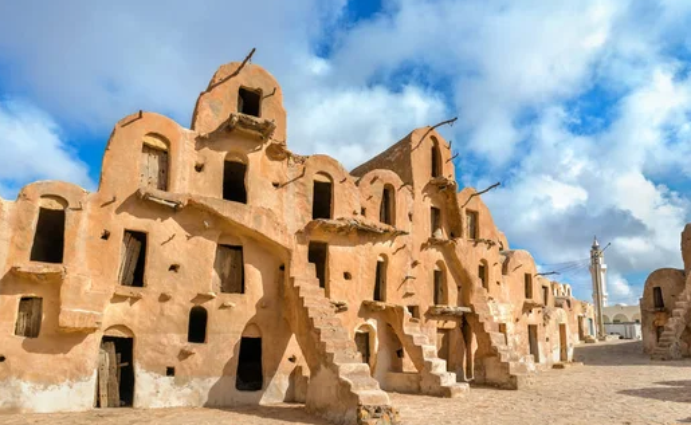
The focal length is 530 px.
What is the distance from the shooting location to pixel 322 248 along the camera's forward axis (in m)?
23.3

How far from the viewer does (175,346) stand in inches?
713

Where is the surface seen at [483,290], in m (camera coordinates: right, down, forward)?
(7.21, 4.06, 27.69)

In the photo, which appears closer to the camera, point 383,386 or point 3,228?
point 3,228

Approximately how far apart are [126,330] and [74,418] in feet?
10.9

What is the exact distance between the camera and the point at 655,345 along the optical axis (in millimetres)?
40942

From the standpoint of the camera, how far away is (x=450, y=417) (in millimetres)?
15912

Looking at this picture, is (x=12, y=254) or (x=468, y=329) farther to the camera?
(x=468, y=329)

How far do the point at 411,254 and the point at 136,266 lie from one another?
12.6 m

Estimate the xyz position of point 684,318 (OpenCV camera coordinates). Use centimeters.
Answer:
(2387, 745, 3712)

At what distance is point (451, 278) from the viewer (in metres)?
27.4

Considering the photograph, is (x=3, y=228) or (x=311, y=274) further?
(x=311, y=274)

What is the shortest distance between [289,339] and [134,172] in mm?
8304

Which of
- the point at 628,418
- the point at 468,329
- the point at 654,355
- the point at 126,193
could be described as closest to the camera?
the point at 628,418

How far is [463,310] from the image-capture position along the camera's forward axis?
2613 centimetres

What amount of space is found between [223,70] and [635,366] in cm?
2987

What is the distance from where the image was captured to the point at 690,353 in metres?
37.6

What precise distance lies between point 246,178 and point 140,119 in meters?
4.46

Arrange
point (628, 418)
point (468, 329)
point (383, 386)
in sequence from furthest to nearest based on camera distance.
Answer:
point (468, 329) → point (383, 386) → point (628, 418)

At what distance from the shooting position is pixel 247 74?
22.3 metres

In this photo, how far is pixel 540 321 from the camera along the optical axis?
35.0 meters

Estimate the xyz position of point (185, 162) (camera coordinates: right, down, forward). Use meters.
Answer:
(-5.92, -1.85, 19.84)

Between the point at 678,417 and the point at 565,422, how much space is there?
3577 mm
